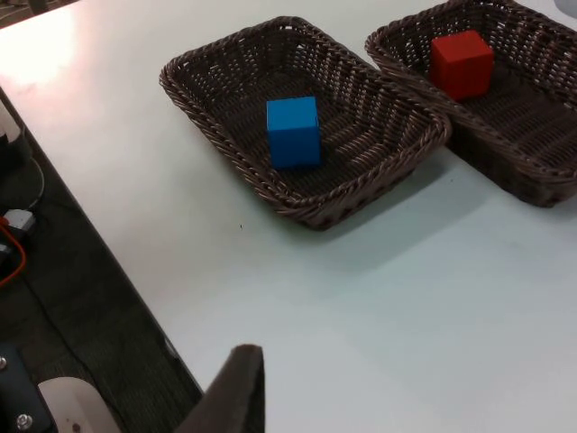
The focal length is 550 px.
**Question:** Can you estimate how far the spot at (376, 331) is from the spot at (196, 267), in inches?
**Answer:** 6.8 in

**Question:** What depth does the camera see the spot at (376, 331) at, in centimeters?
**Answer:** 44.2 cm

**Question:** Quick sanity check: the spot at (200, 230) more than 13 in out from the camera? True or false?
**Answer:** true

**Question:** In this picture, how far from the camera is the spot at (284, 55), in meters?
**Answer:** 0.672 m

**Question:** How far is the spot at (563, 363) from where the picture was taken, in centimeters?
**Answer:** 41.2 cm

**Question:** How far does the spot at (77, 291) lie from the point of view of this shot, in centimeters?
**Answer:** 144.9 cm

